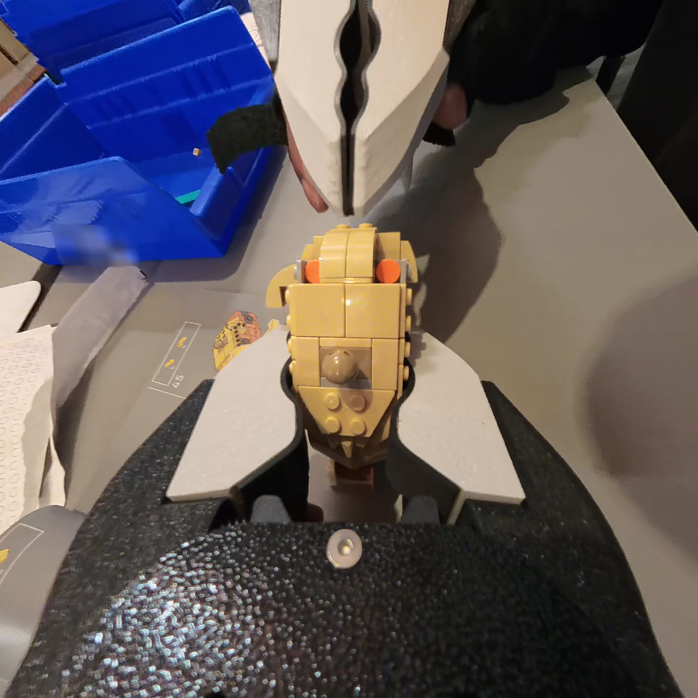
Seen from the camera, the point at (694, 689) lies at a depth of 10.3 cm.
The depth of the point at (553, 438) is 14.6 cm.
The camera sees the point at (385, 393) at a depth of 9.0 cm.
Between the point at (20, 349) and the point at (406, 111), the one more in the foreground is the point at (406, 111).
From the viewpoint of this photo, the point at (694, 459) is 12.9 cm away.
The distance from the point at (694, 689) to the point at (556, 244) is 20.9 cm.
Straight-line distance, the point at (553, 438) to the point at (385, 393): 11.1 cm.
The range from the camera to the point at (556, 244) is 19.2 cm.
